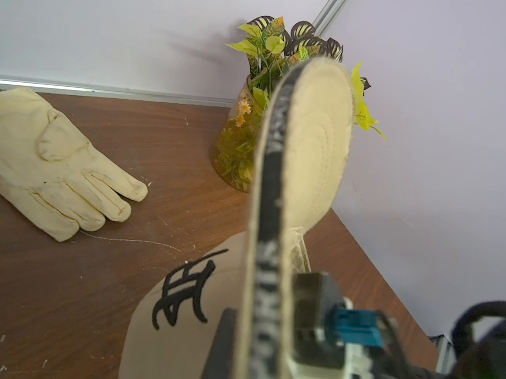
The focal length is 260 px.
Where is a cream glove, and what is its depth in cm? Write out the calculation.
Location: (48, 171)
Edge pixels: (11, 203), (77, 128)
Span in pixels = √((77 - 11)² + (203 - 128)²) = 100 px
True span ≈ 13.0 cm
Depth = focal length · true span / span in pixels = 260 · 13.0 / 100 = 33.8 cm
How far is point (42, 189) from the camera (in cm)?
31.7
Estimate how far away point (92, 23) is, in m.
0.411
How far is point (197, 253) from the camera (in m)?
0.390
